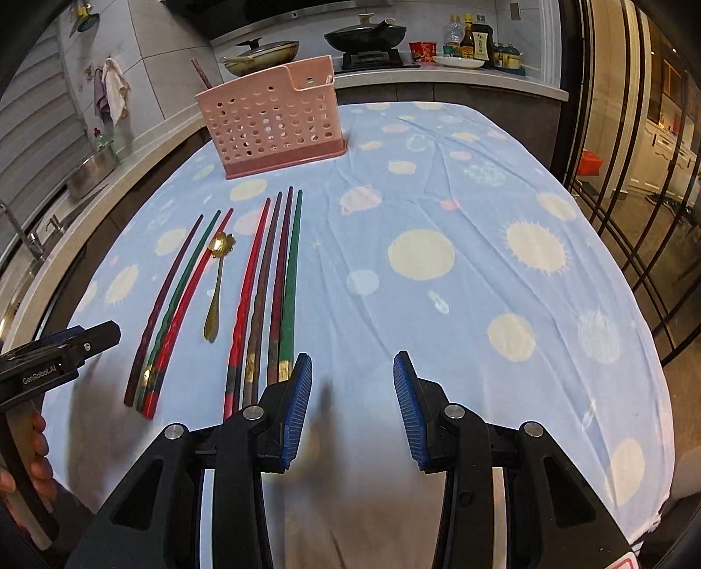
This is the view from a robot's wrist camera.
**Question:** Taking 40 centimeters as the threshold, is the spot at pixel (446, 315) beyond it from the camera? Yes or no?
**Answer:** No.

**Question:** How far apart are the spot at pixel (239, 365) and the spot at pixel (526, 247) in real space, point to point, in cm?
**Answer:** 23.6

**Question:** What is the distance between the spot at pixel (281, 465) and the spot at pixel (365, 426), measured point to point, in cm?
**Answer:** 7.4

**Question:** Estimate the distance between the camera and the spot at pixel (526, 247). I need it in cm.
**Answer:** 19.1

**Question:** Which is farther out, the spot at pixel (281, 465) or the spot at pixel (258, 285)?
**Answer:** spot at pixel (258, 285)

**Question:** Compute the depth of the spot at pixel (239, 365) in camera coordinates. I need it in cm.
**Answer:** 16.1

